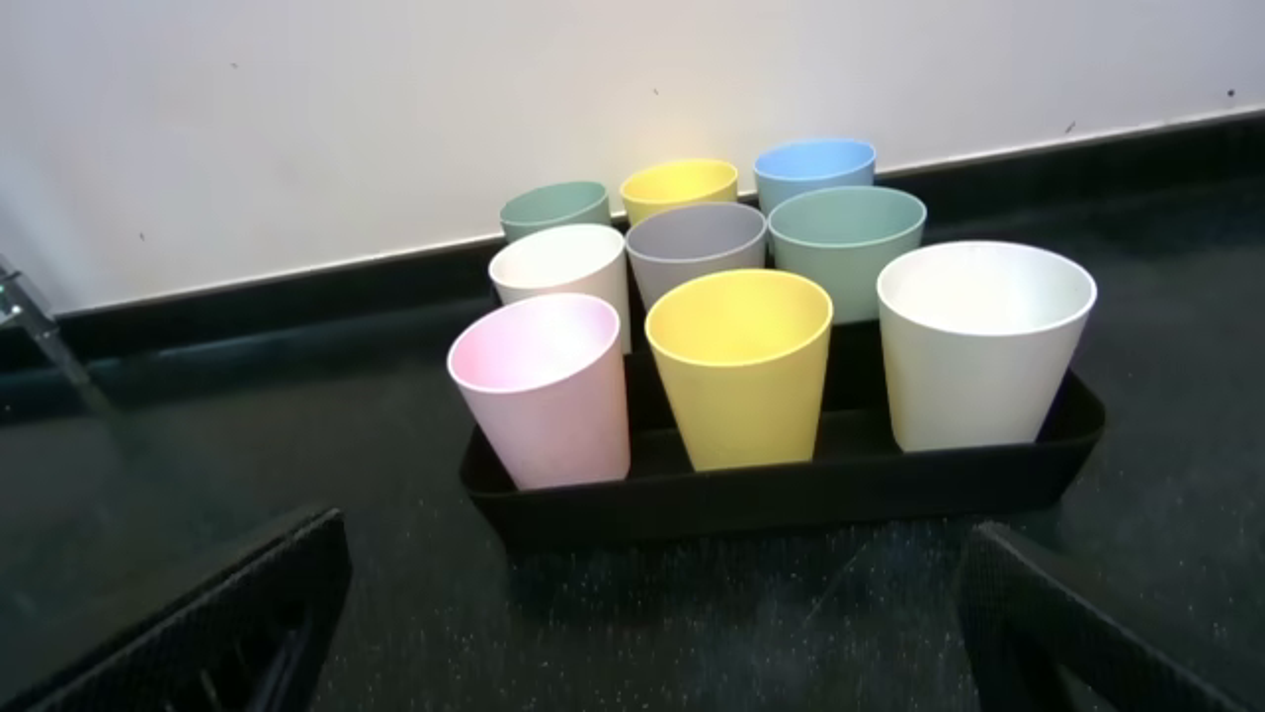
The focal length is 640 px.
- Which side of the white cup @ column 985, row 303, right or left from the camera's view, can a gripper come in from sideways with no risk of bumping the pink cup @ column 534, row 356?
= right
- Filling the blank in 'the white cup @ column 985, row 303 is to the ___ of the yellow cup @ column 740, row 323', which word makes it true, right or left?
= right
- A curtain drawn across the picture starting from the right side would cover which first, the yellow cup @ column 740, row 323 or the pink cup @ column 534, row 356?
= the yellow cup
